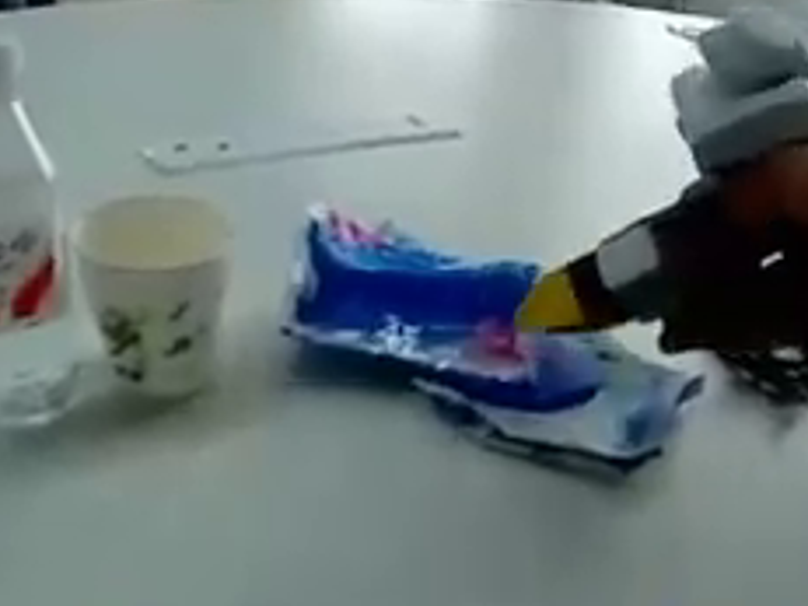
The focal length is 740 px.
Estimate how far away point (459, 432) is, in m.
0.354
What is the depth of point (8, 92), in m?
0.233
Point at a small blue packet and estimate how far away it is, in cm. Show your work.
Pixel: (383, 299)
Endpoints: (303, 241), (665, 439)
Span in the image = √((665 - 303)² + (439 - 241)²) = 413 px
Actual span ≈ 21.0 cm
Distance = focal length · actual span / span in the image = 740 · 21.0 / 413 = 37.6 cm
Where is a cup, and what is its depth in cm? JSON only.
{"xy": [166, 327], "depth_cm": 30.7}
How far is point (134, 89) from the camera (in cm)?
65.3
